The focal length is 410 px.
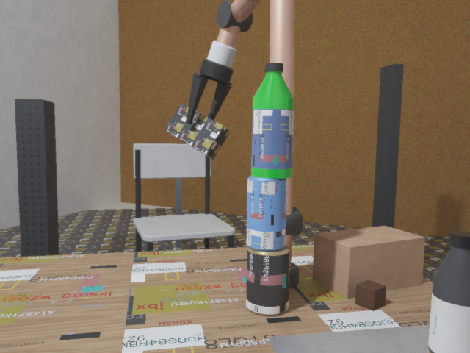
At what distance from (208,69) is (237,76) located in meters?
3.518

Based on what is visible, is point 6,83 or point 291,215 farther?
point 6,83

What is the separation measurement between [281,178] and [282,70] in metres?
0.177

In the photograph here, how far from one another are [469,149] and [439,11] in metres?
1.241

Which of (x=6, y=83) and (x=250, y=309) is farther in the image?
(x=6, y=83)

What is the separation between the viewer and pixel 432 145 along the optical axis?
3717 millimetres

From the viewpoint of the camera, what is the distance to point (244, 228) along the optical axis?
3939 millimetres

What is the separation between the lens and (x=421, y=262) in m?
0.839

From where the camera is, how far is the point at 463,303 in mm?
465

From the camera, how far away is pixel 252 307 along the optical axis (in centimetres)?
69.4

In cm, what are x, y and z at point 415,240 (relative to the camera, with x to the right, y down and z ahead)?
(36.3, 12.9, 82.5)

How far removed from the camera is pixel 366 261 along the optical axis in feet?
2.540

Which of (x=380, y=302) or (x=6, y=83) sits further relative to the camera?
(x=6, y=83)

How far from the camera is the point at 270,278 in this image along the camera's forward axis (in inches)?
26.65

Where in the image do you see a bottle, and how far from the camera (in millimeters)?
(272,126), 656 millimeters

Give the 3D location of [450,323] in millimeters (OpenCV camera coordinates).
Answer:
(249, 170, 473)

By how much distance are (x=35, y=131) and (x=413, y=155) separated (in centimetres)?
321.6

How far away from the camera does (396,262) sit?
80.9 centimetres

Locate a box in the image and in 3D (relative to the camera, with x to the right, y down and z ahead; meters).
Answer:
(197, 132), at (-0.096, -0.115, 1.059)
